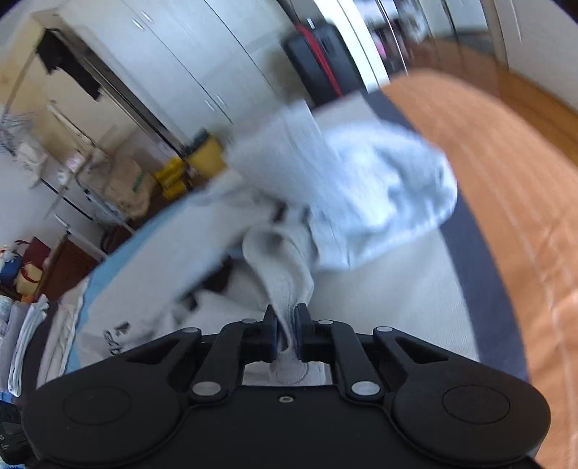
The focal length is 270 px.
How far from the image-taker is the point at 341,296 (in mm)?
180

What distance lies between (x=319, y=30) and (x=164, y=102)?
45.39 inches

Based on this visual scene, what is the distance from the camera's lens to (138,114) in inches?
57.58

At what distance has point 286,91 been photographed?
1534 millimetres

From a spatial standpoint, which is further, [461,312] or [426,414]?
[461,312]

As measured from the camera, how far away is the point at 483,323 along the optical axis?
0.407 feet

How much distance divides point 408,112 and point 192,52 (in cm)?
156.9

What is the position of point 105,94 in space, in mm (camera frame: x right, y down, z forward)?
(-1209, -1057, 1268)

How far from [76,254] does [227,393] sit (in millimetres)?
1703

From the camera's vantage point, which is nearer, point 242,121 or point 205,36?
point 205,36

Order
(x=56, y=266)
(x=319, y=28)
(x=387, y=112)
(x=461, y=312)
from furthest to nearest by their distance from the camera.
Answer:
(x=56, y=266) → (x=319, y=28) → (x=387, y=112) → (x=461, y=312)

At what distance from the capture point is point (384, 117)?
0.285m

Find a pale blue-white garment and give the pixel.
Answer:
[383,195]

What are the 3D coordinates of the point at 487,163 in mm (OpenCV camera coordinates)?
(172, -75, 173)

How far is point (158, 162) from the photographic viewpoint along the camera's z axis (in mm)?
1760

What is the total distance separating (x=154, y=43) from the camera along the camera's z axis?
109.7cm

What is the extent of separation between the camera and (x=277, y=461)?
38 mm

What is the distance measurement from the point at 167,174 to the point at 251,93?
78.4cm

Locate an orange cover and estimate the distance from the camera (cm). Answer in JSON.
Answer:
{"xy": [506, 180], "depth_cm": 15.6}
